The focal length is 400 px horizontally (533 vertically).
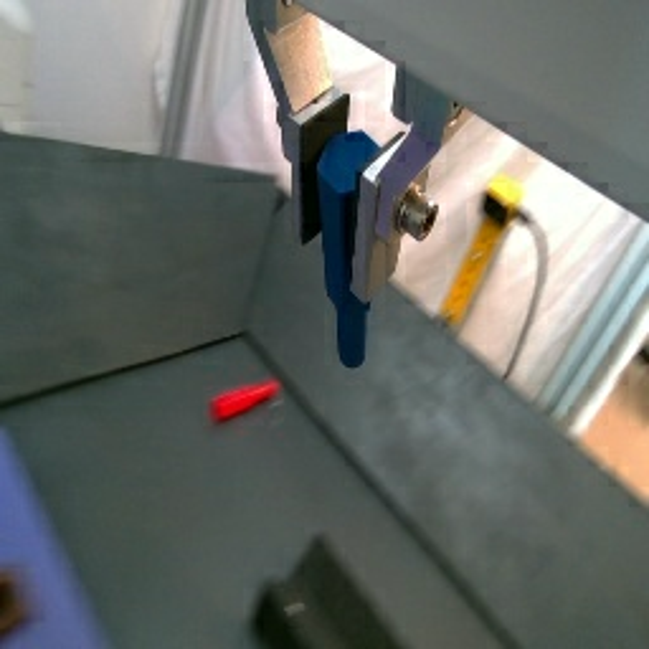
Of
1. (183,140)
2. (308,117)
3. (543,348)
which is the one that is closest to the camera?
(308,117)

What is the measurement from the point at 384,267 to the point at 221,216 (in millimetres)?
528

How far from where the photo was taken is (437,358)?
1.884ft

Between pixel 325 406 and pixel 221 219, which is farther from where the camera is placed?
pixel 221 219

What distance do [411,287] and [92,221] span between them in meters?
0.51

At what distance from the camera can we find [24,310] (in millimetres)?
405

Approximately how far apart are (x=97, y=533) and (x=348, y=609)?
9.18 inches

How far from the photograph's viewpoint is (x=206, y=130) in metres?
0.92

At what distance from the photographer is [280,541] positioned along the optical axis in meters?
0.42

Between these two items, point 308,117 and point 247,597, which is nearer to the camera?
point 308,117

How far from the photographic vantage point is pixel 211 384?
54.0 centimetres

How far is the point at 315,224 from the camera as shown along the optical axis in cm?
15.1

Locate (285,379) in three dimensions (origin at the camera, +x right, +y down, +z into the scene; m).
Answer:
(-0.048, 0.059, 0.607)

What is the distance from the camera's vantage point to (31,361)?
1.339 ft

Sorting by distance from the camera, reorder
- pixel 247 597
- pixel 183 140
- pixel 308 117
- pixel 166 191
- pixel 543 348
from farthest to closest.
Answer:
pixel 183 140 > pixel 543 348 > pixel 166 191 > pixel 247 597 > pixel 308 117

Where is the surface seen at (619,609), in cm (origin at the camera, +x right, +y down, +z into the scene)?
(33.8, 23.7, 44.0)

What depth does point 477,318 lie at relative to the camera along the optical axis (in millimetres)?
638

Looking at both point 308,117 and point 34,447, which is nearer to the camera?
point 308,117

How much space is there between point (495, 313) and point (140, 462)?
20.77 inches

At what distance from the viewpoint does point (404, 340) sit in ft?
1.94

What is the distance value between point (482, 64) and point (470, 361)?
1.767 ft

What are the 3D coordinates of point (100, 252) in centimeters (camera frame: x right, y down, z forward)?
(-25.7, -6.7, 46.8)

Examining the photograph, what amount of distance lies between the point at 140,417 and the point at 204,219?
244 millimetres
